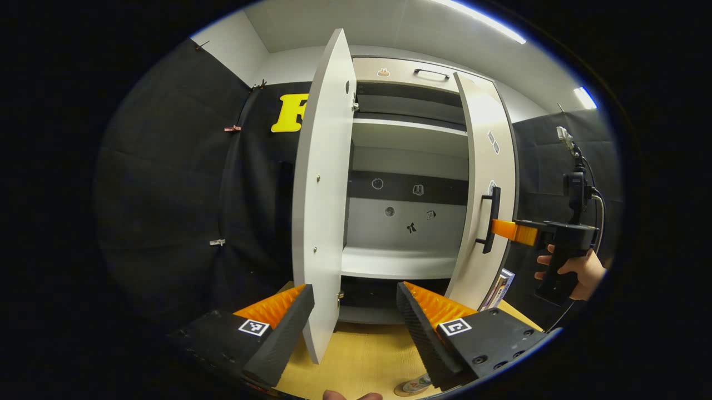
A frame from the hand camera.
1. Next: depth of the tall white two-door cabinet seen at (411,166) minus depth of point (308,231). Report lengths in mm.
510 mm
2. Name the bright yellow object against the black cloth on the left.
It is a yellow shape that looks like a letter.
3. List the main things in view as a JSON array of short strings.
["open cabinet", "cabinet doors", "shelves", "black door handle", "yellow letter shape", "black curtains", "ceiling lights", "orange and black gripper jaws", "hand holding a black device"]
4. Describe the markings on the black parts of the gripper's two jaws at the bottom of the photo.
Each has a white square tag with a black marker pattern on it.
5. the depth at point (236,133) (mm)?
798 mm
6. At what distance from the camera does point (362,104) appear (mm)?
589 mm
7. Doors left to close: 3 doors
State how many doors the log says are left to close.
3 doors
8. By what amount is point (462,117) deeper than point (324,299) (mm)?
286 mm
